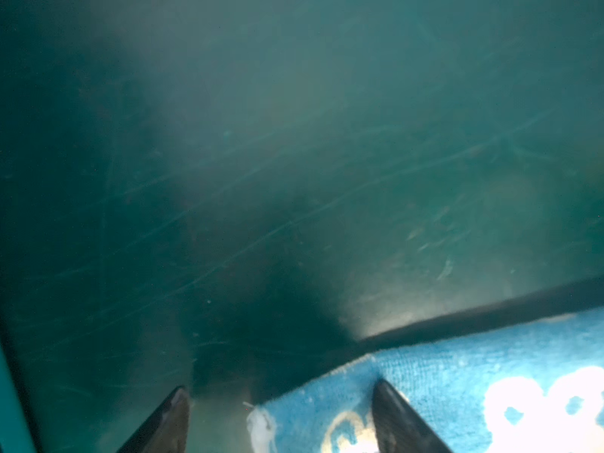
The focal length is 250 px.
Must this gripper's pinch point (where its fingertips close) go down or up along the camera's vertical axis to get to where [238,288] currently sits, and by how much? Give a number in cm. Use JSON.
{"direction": "up", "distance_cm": 3.6}

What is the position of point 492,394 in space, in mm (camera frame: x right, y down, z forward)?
(68, 57, 94)

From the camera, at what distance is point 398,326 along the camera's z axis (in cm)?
9.5

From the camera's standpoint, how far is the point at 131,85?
0.086 meters

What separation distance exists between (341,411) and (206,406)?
0.052m

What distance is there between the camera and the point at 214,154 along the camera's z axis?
0.290 feet

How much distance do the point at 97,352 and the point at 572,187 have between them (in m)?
0.180

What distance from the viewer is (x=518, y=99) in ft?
0.305

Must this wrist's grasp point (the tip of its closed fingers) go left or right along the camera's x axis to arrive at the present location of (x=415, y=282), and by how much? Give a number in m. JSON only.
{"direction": "right", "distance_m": 0.050}

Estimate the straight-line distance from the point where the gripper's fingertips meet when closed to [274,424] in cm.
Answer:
1.2

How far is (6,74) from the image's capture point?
3.28 inches

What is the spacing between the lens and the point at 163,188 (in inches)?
3.46

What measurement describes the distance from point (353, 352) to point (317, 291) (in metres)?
0.026

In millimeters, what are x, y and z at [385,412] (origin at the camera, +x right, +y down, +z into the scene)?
(26, 55, 79)

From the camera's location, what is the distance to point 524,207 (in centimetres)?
9.5

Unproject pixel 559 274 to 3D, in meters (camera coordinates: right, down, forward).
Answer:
(0.090, 0.016, 0.097)

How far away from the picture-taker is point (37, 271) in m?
0.087

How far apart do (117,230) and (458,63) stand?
0.128 metres

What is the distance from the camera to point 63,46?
0.084 meters

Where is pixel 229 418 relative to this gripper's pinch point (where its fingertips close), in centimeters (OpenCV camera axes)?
(-2.0, 1.3, 0.4)

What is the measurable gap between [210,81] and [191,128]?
0.016 meters
